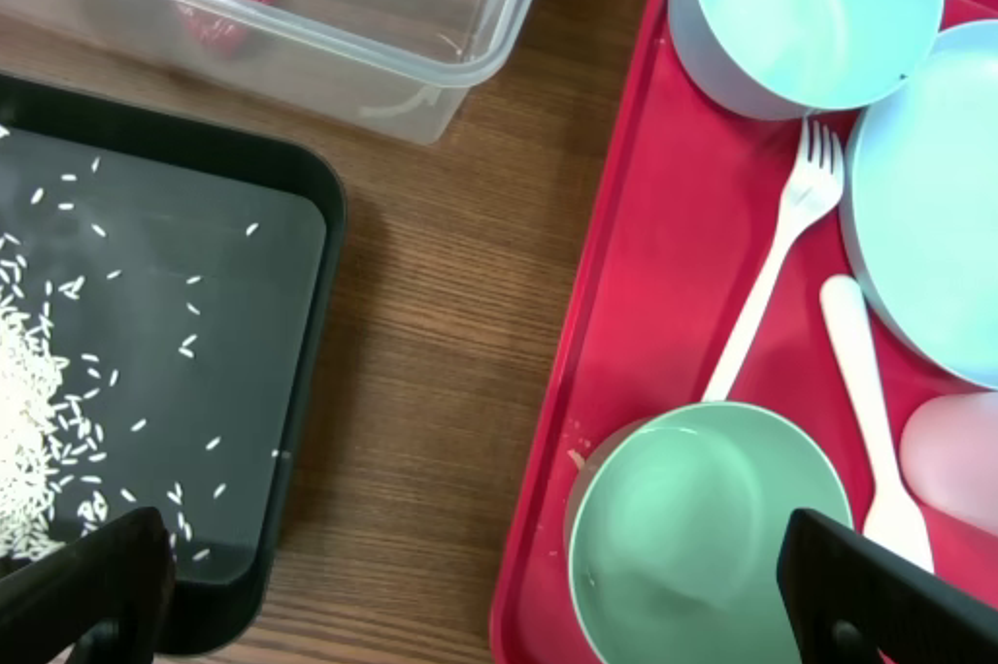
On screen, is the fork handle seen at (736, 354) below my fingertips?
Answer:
no
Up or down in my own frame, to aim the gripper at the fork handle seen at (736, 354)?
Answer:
down
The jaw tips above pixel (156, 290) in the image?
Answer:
no
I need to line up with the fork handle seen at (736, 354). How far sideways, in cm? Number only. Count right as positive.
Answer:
11.9
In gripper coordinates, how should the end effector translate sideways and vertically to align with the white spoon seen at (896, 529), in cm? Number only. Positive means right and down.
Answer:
(20.0, 15.0)
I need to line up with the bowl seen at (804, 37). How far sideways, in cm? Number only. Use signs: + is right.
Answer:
16.1
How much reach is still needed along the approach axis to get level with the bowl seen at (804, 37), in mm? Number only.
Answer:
269
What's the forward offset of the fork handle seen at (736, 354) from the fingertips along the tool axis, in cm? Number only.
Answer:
18.4
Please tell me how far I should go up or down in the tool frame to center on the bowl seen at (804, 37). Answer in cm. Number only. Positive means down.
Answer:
-6.1
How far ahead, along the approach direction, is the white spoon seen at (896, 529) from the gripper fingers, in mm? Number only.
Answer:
154
